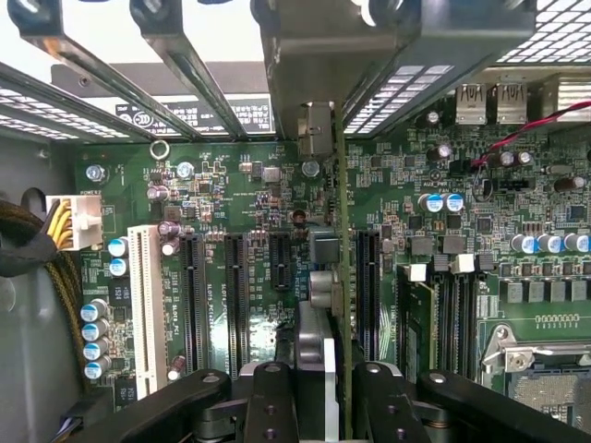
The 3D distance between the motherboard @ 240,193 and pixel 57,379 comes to 11.8 cm.
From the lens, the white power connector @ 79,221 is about 15.0 cm away.
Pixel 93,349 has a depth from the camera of 16.5 cm.
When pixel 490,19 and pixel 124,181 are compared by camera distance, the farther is pixel 124,181.
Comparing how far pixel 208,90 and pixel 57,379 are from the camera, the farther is pixel 57,379.
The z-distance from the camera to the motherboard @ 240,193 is 17.0 cm.
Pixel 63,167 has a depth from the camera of 16.7 cm.
